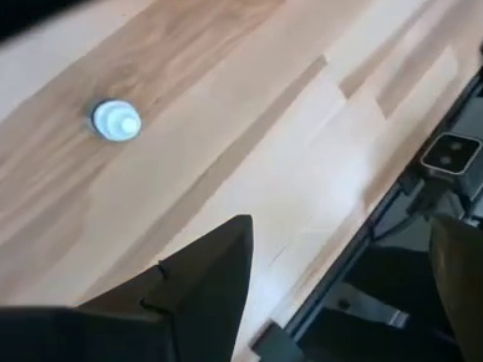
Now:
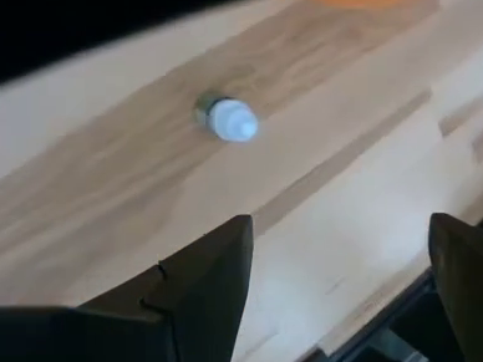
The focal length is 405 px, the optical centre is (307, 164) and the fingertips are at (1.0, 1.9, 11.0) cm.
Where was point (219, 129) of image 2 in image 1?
[104, 131]
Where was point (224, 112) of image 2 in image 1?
[105, 114]
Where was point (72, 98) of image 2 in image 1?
out of view
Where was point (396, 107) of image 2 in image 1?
[292, 79]
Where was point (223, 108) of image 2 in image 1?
[103, 111]
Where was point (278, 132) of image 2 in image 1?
[177, 124]
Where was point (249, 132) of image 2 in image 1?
[132, 129]
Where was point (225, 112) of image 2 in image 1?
[105, 114]
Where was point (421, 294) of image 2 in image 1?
[363, 248]
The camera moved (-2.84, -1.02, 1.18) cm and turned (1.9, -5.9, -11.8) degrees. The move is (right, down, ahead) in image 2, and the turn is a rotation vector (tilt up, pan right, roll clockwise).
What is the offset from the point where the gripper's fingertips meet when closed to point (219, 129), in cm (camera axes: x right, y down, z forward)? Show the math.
Match in image 1: (104, 131)
Lens distortion: small
Corrected for the turn = (104, 131) rotated by (-1.9, 5.9, 11.8) degrees = (163, 111)
Disparity in x = 163 − 219 = -56 px
Pixels from centre = 163 − 307 = -144 px
Depth = (focal length × move right − pixels from centre × move ahead) / disparity = (405 × (-2.84) − (-144) × 1.18) / (-56) = (-1150.2 − (-169.92)) / (-56) = -980.28 / (-56) = 17.5 cm
Right of the camera = (x − centre x) × depth / focal length = (219 − 307) × 17.5 / 405 = -3.8 cm
Down from the camera = (y − centre y) × depth / focal length = (129 − 164) × 17.5 / 405 = -1.5 cm
From the fingertips = (right, down, depth) − fingertips = (-3.8, -1.5, 17.5) − (1.0, 1.9, 11.0) = (-4.8, -3.4, 6.5) cm
Between the fingers? no
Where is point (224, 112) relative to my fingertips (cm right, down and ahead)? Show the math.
Match in image 1: (105, 114)
Lens distortion: small
Corrected for the turn = (105, 114) rotated by (-1.9, 5.9, 11.8) degrees = (167, 95)
Disparity in x = 167 − 224 = -57 px
Pixels from centre = 167 − 307 = -140 px
Depth = (focal length × move right − pixels from centre × move ahead) / disparity = (405 × (-2.84) − (-140) × 1.18) / (-57) = (-1150.2 − (-165.2)) / (-57) = -985 / (-57) = 17.3 cm
Right of the camera = (x − centre x) × depth / focal length = (224 − 307) × 17.3 / 405 = -3.5 cm
Down from the camera = (y − centre y) × depth / focal length = (112 − 164) × 17.3 / 405 = -2.2 cm
From the fingertips = (right, down, depth) − fingertips = (-3.5, -2.2, 17.3) − (1.0, 1.9, 11.0) = (-4.5, -4.1, 6.3) cm
Between the fingers? no
